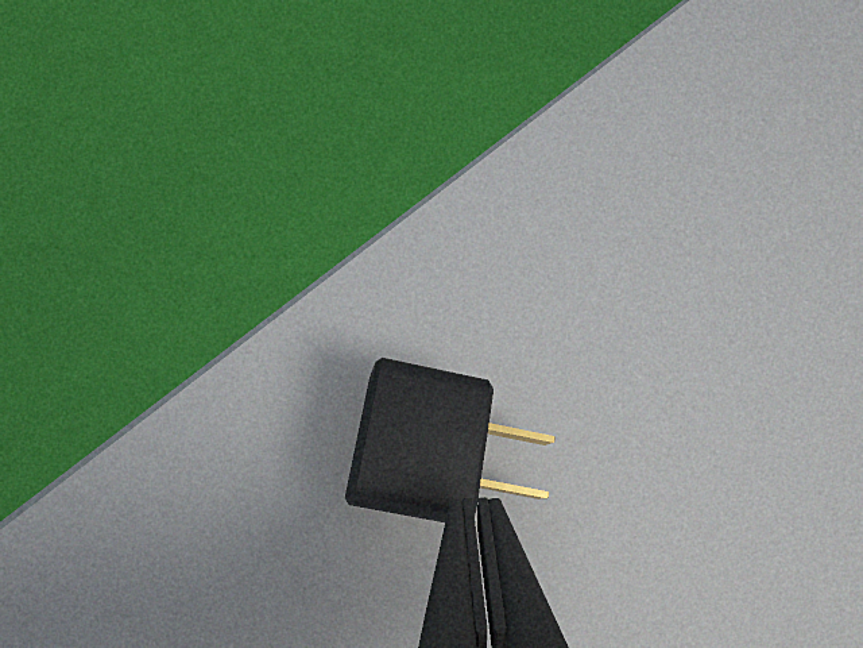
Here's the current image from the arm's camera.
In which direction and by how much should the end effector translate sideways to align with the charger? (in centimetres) left by 0.9 centimetres
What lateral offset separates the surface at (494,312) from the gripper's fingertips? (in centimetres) right by 1.0 centimetres
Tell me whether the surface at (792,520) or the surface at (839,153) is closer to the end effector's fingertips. the surface at (792,520)
